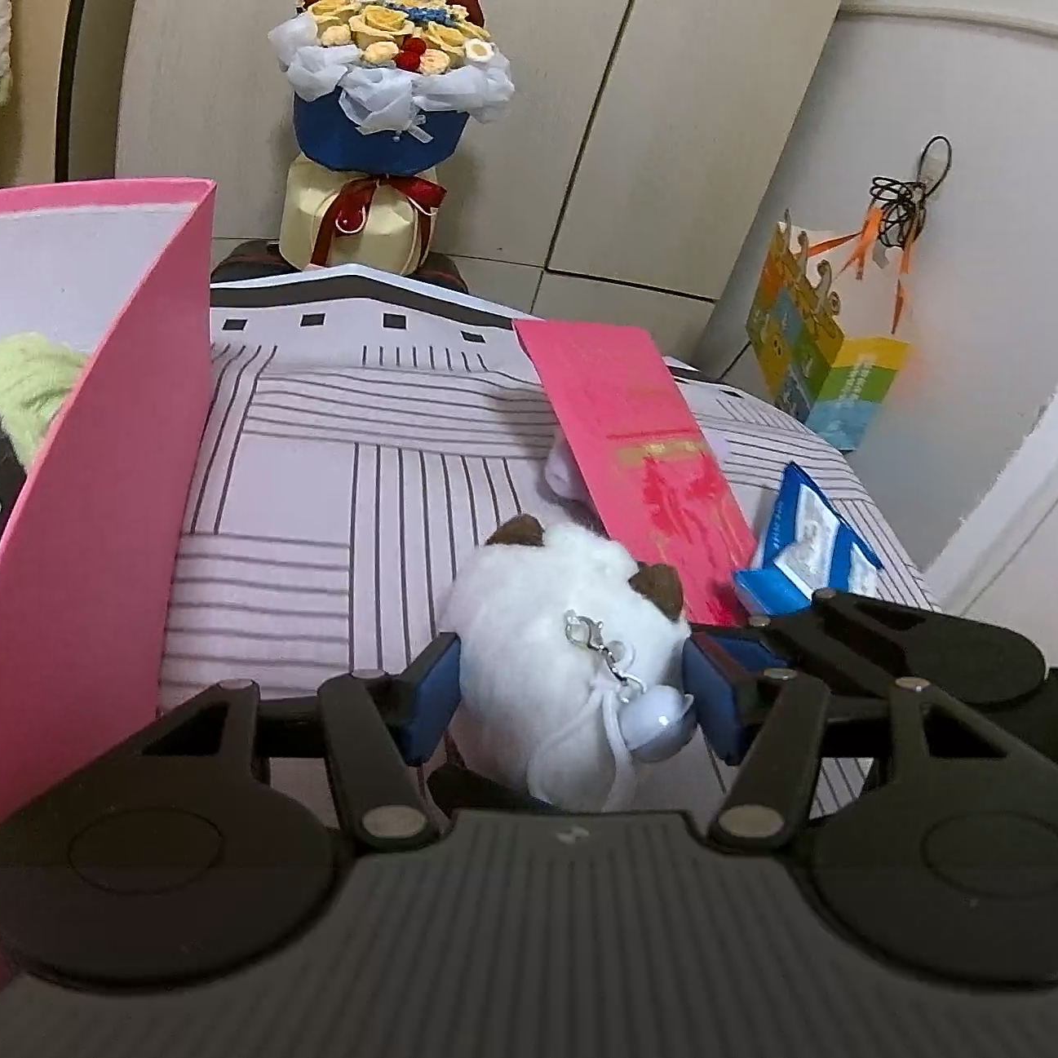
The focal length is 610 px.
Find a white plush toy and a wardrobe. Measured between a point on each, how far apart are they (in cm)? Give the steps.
White plush toy: pixel (568, 701), depth ≈ 13.3 cm
Wardrobe: pixel (613, 192), depth ≈ 87.6 cm
Gap in the image plane ≈ 54.3 cm
Depth gap = 87.6 - 13.3 = 74.3 cm
Straight-line distance = √(gap in the image plane² + depth gap²) = √(54.3² + 74.3²) = 92.0 cm
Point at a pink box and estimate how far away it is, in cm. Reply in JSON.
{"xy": [102, 267], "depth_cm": 19.2}
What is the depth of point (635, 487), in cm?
25.8
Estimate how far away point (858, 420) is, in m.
0.71
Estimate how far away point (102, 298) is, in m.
0.20
